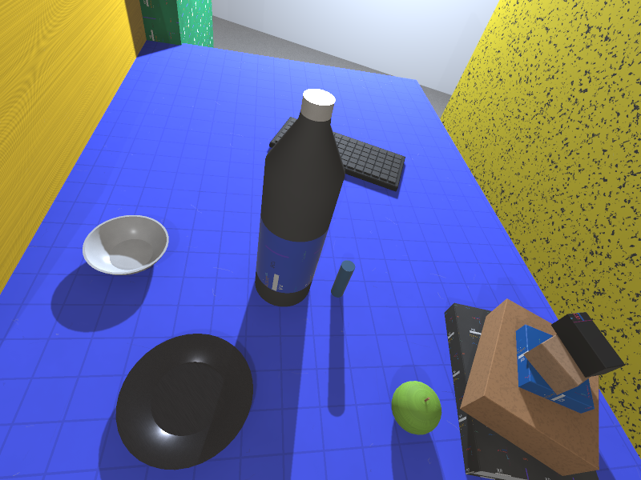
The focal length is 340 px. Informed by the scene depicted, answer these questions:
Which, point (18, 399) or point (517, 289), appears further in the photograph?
point (517, 289)

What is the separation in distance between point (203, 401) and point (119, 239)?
286mm

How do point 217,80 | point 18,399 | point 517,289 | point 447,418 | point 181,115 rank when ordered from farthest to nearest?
point 217,80
point 181,115
point 517,289
point 447,418
point 18,399

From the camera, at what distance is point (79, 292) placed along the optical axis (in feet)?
1.541

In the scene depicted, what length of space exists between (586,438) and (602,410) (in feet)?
0.572

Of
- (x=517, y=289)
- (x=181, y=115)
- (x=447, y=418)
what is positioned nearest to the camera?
(x=447, y=418)

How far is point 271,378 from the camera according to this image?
44.4cm

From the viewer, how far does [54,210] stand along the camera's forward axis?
548mm

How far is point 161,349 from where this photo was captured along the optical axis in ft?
1.404

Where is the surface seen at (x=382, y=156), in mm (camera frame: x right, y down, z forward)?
(146, -197, 799)

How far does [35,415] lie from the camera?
14.65 inches

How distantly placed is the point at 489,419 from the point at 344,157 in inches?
22.03

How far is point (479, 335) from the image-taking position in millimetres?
509

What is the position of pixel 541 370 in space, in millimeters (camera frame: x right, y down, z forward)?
(255, 152, 394)

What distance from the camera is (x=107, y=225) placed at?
0.517m

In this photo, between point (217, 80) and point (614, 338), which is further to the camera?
point (217, 80)

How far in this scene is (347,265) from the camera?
0.496m

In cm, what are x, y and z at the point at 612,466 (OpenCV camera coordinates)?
(39.1, 30.4, 45.5)

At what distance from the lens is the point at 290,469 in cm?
38.5

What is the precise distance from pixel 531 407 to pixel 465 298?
0.220m

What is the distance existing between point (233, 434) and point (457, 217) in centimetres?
59.2

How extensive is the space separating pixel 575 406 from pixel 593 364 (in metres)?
0.069
